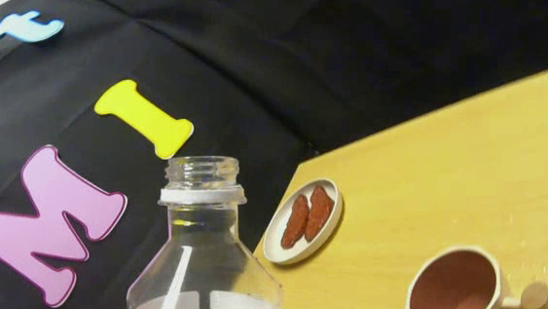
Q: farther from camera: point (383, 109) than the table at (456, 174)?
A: Yep.
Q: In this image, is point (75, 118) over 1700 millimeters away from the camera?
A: Nope.
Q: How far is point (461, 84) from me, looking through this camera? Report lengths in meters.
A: 0.861
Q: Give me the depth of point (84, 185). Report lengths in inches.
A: 27.0
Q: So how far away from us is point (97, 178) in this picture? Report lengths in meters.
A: 0.713
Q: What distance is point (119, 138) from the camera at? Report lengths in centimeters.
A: 80.3
